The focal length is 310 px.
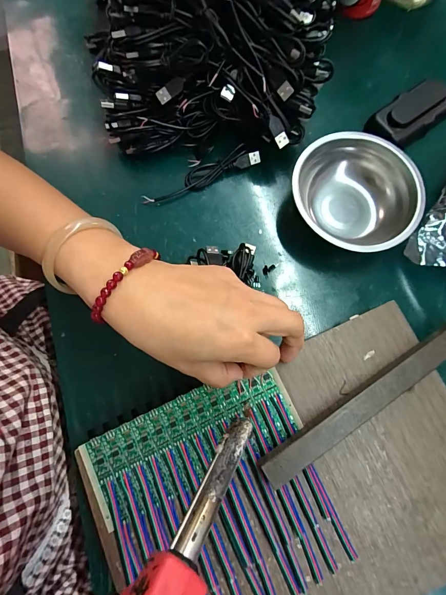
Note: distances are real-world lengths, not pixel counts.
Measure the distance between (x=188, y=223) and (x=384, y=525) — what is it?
1.026 ft

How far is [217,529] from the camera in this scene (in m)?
0.23

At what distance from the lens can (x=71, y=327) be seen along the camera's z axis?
28.9cm

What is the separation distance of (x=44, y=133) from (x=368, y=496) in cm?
47.1

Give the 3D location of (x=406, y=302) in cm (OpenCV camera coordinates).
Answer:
(18.8, 0.5, 31.7)

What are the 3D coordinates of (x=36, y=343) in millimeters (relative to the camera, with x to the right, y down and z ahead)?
(-221, 54, 365)

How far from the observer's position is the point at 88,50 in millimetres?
374

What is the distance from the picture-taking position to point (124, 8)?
26.7 centimetres

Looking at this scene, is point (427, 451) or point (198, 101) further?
point (198, 101)

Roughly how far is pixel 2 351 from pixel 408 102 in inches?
19.64

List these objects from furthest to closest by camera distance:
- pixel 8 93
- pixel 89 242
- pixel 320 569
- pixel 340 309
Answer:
pixel 8 93
pixel 340 309
pixel 320 569
pixel 89 242

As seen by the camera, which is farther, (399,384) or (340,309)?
(340,309)

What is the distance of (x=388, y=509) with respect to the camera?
23.9 centimetres

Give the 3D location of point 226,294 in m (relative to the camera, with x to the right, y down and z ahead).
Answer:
(0.002, -0.002, 0.202)

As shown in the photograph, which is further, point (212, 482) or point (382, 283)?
point (382, 283)

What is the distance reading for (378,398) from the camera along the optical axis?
0.24 m

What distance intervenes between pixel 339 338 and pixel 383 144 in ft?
0.67

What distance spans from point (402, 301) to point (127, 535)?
1.049 feet

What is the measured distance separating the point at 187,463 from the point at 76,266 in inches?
6.63

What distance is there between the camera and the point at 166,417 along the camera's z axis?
0.25m

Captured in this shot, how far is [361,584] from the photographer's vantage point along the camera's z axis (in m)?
0.23

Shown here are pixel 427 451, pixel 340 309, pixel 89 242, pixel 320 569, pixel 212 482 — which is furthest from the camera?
pixel 340 309

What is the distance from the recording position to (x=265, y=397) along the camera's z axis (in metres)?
0.25
